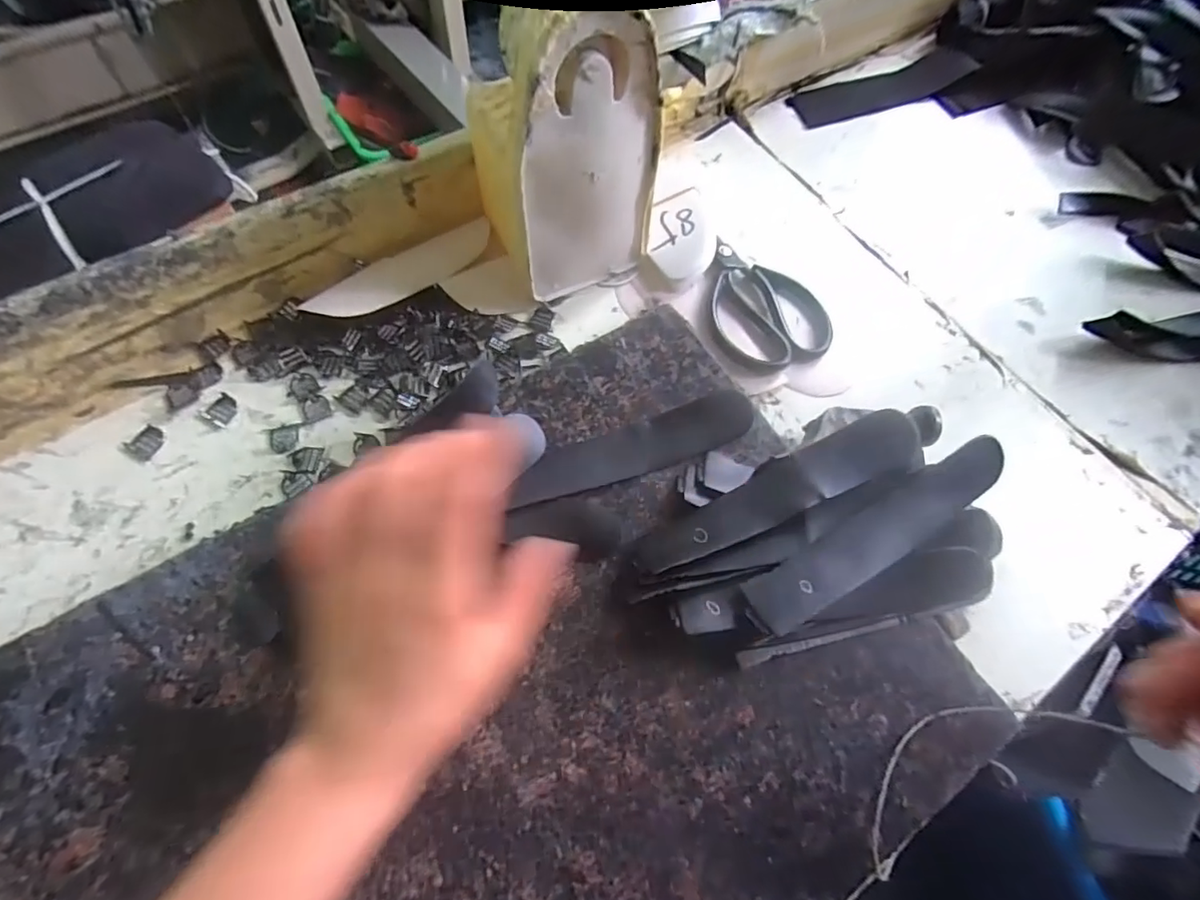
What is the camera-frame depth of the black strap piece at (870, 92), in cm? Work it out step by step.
Opposite edges: (798, 117), (973, 59)
Real span across the line of sight ≈ 19.9 cm
Span in the image = √((973 - 798)² + (117 - 59)²) = 184 px
Focal length ≈ 550 px
Distance = focal length · real span / span in the image = 550 · 19.9 / 184 = 59.5 cm
